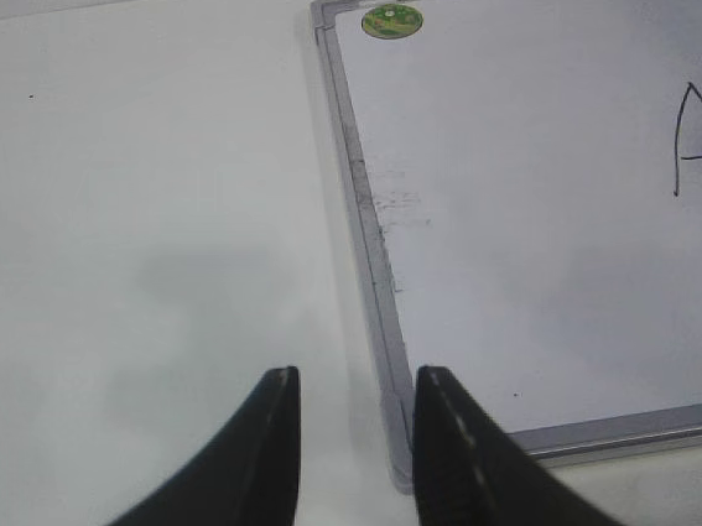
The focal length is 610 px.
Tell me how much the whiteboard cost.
Can't tell from the photo.
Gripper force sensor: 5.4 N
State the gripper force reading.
5.4 N
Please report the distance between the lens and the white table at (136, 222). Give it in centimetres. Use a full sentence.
The estimated depth of the white table at (136, 222) from the camera is 41.5cm.
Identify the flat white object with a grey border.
It looks like a small whiteboard.
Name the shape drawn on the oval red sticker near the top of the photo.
The oval sticker is green, not red; its design isn't clear.
